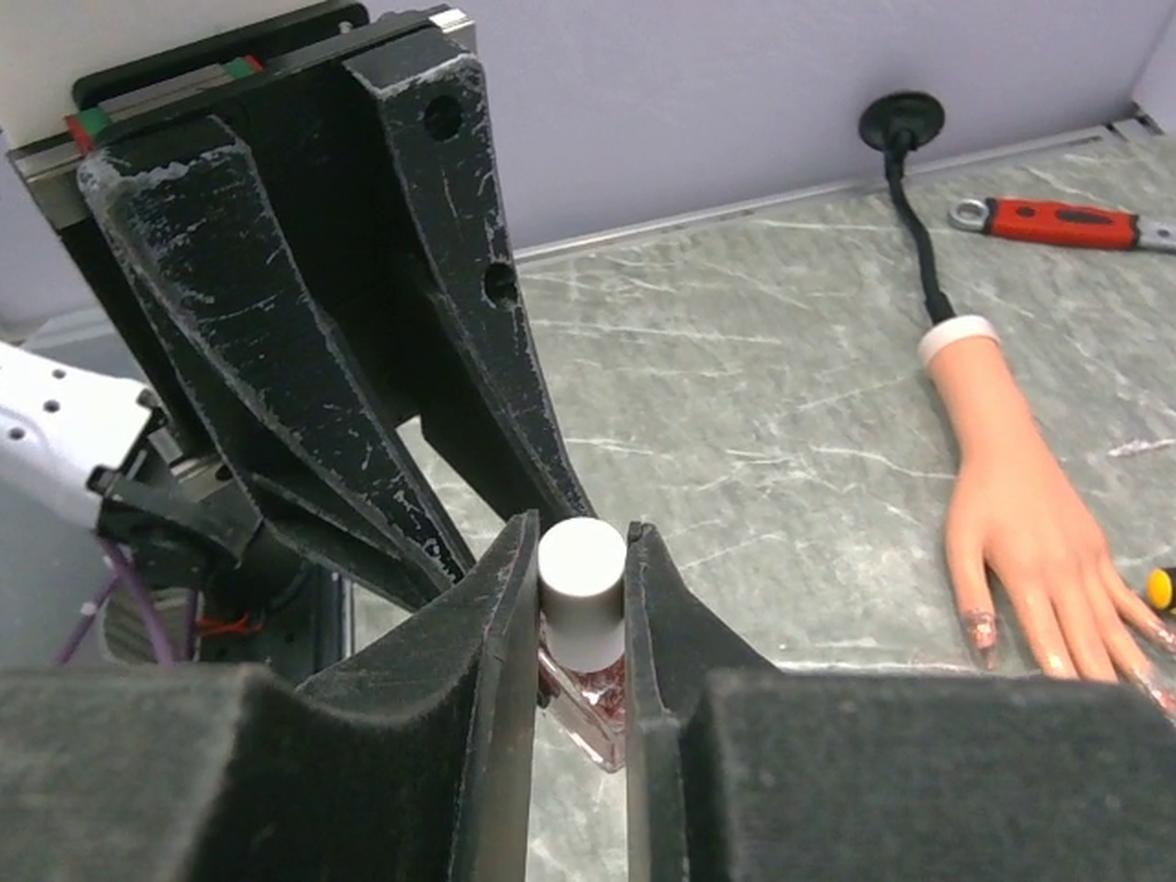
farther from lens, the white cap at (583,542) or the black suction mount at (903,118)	the black suction mount
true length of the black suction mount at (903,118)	0.07 m
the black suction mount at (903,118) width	0.04 m
